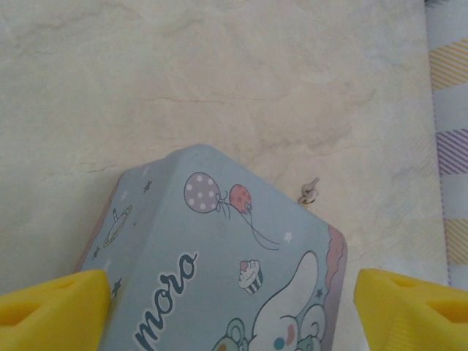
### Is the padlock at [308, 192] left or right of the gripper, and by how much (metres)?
Right 0.075 meters

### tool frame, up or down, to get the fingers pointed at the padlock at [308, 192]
Down

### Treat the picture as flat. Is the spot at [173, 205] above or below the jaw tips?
Above

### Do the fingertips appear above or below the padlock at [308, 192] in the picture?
Below

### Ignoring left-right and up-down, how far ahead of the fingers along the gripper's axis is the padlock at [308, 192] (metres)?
About 0.174 meters

